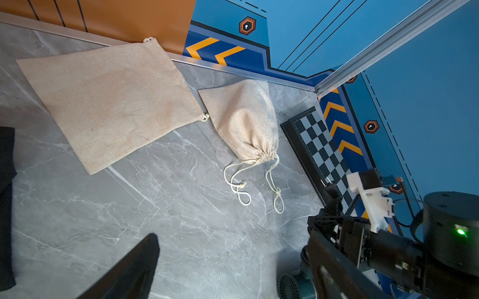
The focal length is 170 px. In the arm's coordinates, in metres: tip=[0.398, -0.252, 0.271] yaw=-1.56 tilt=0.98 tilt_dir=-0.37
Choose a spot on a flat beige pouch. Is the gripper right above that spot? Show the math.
Flat beige pouch: at (109, 100)
Going straight down, the gripper lands at: (165, 230)
Offset right in the image ≈ -0.134 m
Offset up in the image ≈ 0.212 m
Image right, in the arm's axes = (cos(yaw), sin(yaw)) = (cos(-1.56), sin(-1.56)) = (0.011, -1.000)
Image up, in the arm's axes = (-sin(yaw), cos(yaw)) = (1.000, 0.011)
Move = offset right × image right + offset up × image up = -0.134 × (0.011, -1.000) + 0.212 × (1.000, 0.011) = (0.211, 0.136) m
Goal = tip + move = (0.398, -0.252) + (0.211, 0.136) = (0.609, -0.116) m
Distance to move = √(0.211² + 0.136²) = 0.251 m
Lined up (within 0.02 m)? 0.251 ≥ 0.02, so no
